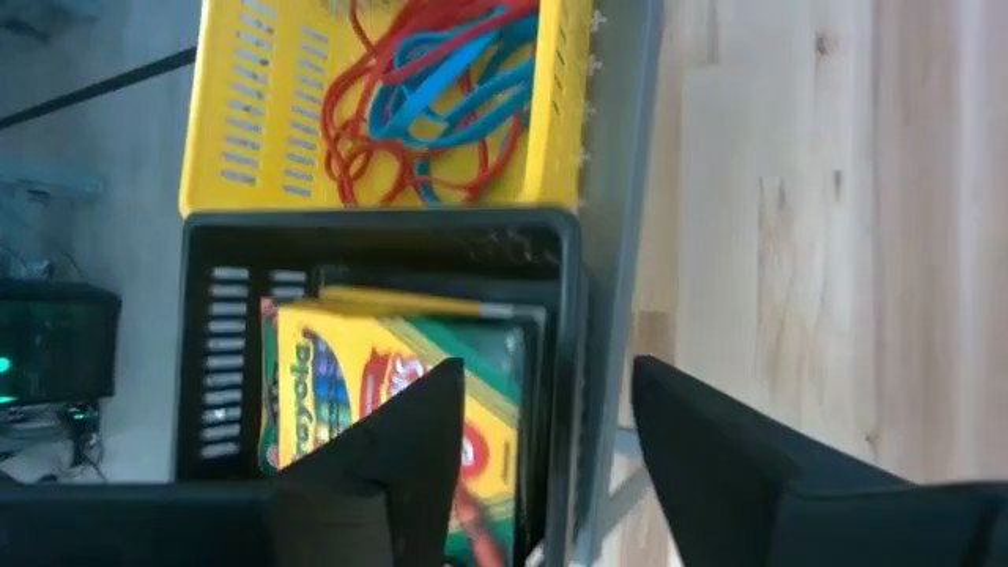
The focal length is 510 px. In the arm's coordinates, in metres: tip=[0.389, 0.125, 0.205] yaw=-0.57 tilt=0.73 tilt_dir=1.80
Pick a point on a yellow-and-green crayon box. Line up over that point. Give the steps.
Yellow-and-green crayon box: pixel (355, 400)
Spot straight below the gripper: (729, 365)
Offset right in the image ≈ -0.084 m
Offset up in the image ≈ -0.010 m
Image right, in the arm's axes = (cos(yaw), sin(yaw)) = (cos(-0.57), sin(-0.57)) = (0.842, -0.540)
Image up, in the arm's axes = (-sin(yaw), cos(yaw)) = (0.540, 0.842)
Move = offset right × image right + offset up × image up = -0.084 × (0.842, -0.540) + (-0.010) × (0.540, 0.842) = (-0.076, 0.037) m
New position = tip + move = (0.389, 0.125) + (-0.076, 0.037) = (0.313, 0.162) m
Length of the move = √((-0.076)² + 0.037²) = 0.085 m
Lined up already (within 0.02 m)? 0.085 ≥ 0.02, so no
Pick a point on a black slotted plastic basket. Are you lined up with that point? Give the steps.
Black slotted plastic basket: pixel (222, 337)
Spot straight below the gripper: (729, 365)
Offset right in the image ≈ -0.150 m
Offset up in the image ≈ 0.012 m
Image right, in the arm's axes = (cos(yaw), sin(yaw)) = (cos(-0.57), sin(-0.57)) = (0.842, -0.540)
Image up, in the arm's axes = (-sin(yaw), cos(yaw)) = (0.540, 0.842)
Move = offset right × image right + offset up × image up = -0.150 × (0.842, -0.540) + 0.012 × (0.540, 0.842) = (-0.120, 0.091) m
New position = tip + move = (0.389, 0.125) + (-0.120, 0.091) = (0.269, 0.216) m
Length of the move = √((-0.120)² + 0.091²) = 0.151 m
Lined up (within 0.02 m)? 0.151 ≥ 0.02, so no
